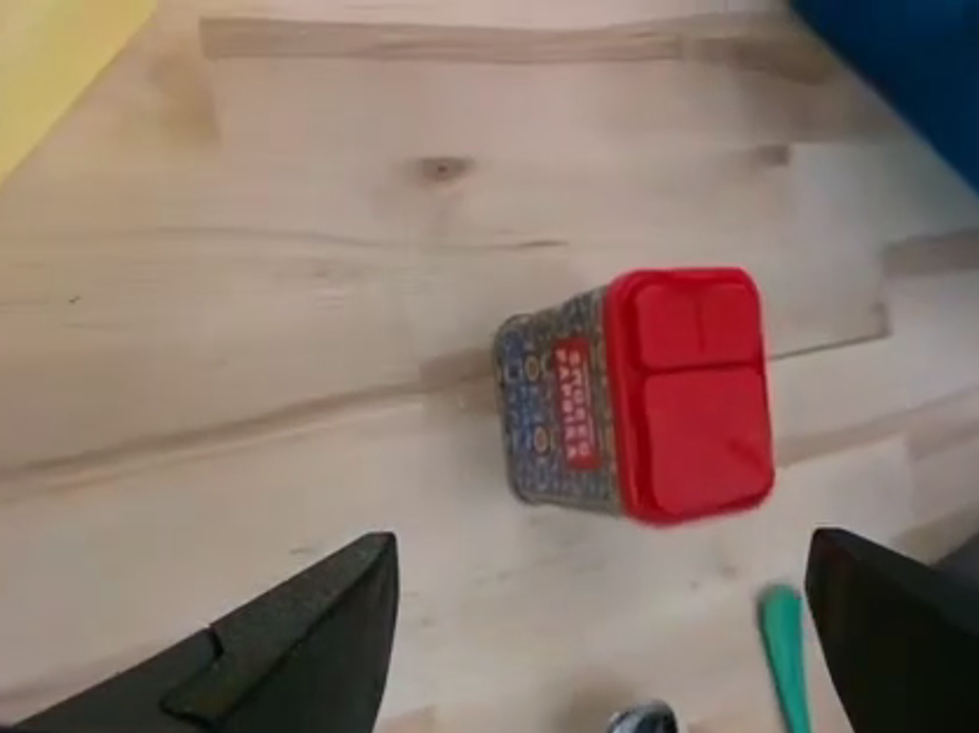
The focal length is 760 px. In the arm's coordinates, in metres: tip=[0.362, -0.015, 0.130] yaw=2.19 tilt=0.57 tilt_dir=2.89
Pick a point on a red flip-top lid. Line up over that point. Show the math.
Red flip-top lid: at (680, 312)
Where the gripper would land: (370, 493)
Gap right in the picture ≈ 0.058 m
Gap up in the picture ≈ 0.049 m
Picture right, in the arm's axes = (cos(yaw), sin(yaw)) = (cos(2.19), sin(2.19)) = (-0.580, 0.814)
Picture up, in the arm's axes = (-sin(yaw), cos(yaw)) = (-0.814, -0.580)
Move = gap right × picture right + gap up × picture up = 0.058 × (-0.580, 0.814) + 0.049 × (-0.814, -0.580) = (-0.074, 0.019) m
Goal = tip + move = (0.362, -0.015) + (-0.074, 0.019) = (0.288, 0.004) m
Length of the move = √((-0.074)² + 0.019²) = 0.076 m
Already lined up (within 0.02 m)? 0.076 ≥ 0.02, so no
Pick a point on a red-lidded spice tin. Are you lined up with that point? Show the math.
Red-lidded spice tin: at (628, 366)
Where the gripper would land: (370, 493)
Gap right in the picture ≈ 0.045 m
Gap up in the picture ≈ 0.036 m
Picture right, in the arm's axes = (cos(yaw), sin(yaw)) = (cos(2.19), sin(2.19)) = (-0.580, 0.814)
Picture up, in the arm's axes = (-sin(yaw), cos(yaw)) = (-0.814, -0.580)
Move = gap right × picture right + gap up × picture up = 0.045 × (-0.580, 0.814) + 0.036 × (-0.814, -0.580) = (-0.055, 0.016) m
Goal = tip + move = (0.362, -0.015) + (-0.055, 0.016) = (0.307, 0.001) m
Length of the move = √((-0.055)² + 0.016²) = 0.057 m
Lined up (within 0.02 m)? 0.057 ≥ 0.02, so no
